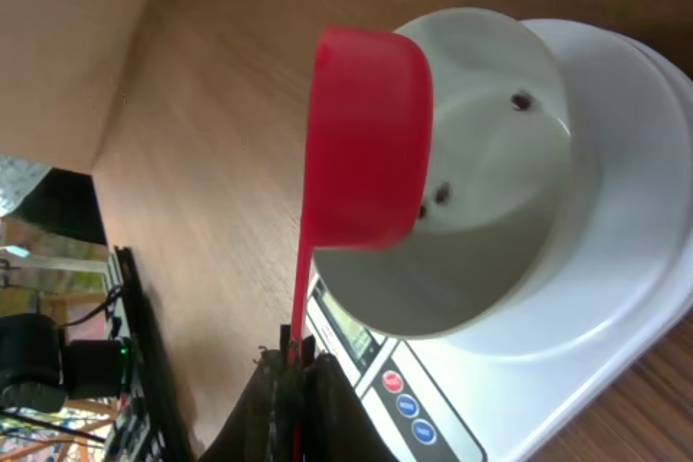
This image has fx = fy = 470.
Prompt: Am I, at my fingertips, closer than 300 millimetres to the scale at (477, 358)?
Response: yes

